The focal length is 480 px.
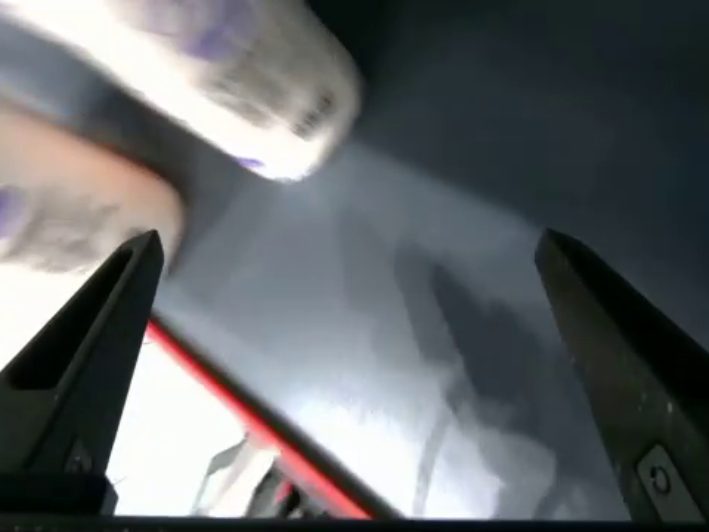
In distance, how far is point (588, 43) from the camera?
221 millimetres

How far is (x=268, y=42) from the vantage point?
0.184 m

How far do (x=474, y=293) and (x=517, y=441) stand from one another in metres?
0.063

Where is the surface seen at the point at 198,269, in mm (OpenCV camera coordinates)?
(-91, 2, 276)

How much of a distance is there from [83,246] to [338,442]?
0.152 meters

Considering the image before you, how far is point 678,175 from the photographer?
20.3cm

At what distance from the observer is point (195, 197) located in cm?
28.4

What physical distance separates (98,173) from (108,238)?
0.031 metres

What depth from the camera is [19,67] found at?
0.369 metres

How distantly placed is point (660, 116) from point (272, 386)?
211 millimetres

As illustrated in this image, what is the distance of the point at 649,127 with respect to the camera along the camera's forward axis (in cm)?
20.9

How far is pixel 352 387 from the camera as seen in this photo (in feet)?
0.763

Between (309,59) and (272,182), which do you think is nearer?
(309,59)

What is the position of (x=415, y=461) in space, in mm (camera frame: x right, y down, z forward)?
(27, 87, 218)

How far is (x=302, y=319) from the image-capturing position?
0.244 meters

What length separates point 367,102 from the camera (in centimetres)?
25.1

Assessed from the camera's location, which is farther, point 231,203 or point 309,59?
point 231,203

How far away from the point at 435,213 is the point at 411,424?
0.097 meters

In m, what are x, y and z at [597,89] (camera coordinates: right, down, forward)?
(0.103, -0.076, 0.217)

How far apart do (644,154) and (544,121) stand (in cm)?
4.1
